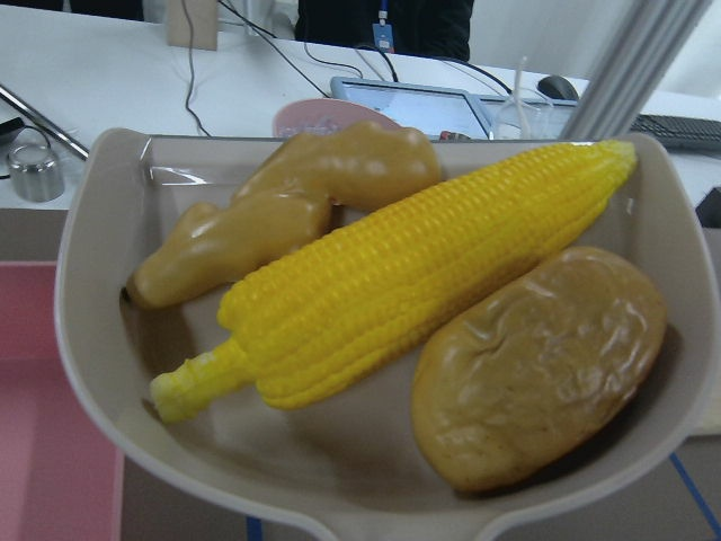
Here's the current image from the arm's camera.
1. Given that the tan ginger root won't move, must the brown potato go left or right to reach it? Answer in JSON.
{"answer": "left"}
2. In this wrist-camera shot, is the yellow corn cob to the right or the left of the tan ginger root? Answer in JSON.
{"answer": "right"}
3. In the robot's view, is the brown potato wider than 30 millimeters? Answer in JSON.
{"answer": true}
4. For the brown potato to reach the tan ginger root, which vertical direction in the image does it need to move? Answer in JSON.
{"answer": "up"}
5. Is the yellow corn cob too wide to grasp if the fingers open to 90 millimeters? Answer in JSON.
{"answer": false}
